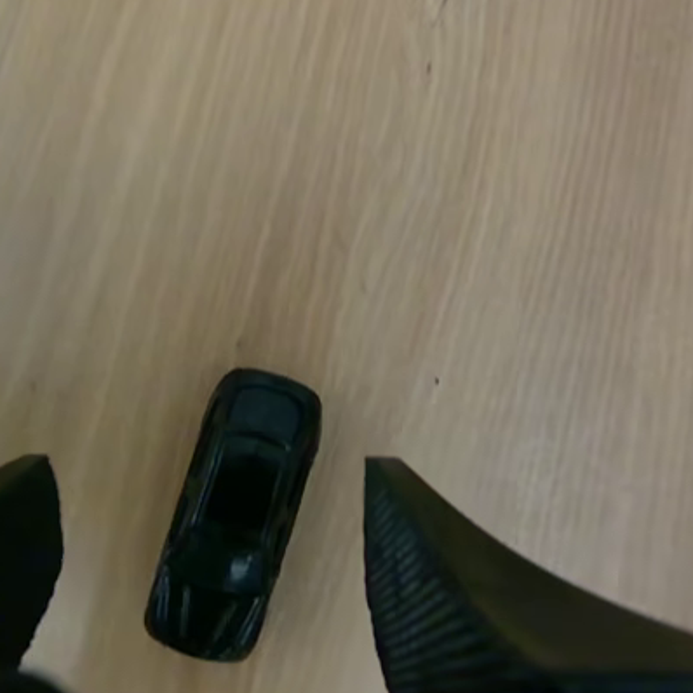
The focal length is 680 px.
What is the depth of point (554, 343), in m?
0.183
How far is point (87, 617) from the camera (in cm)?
16.7
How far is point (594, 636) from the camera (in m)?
0.064
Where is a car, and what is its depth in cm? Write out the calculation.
Pixel: (235, 514)
Opposite edges: (191, 654), (278, 375)
Apparent span = √((278 − 191)² + (654 − 375)²) = 292 px
True span ≈ 6.7 cm
Depth = focal length × true span ÷ apparent span = 680 × 6.7 ÷ 292 = 15.6 cm
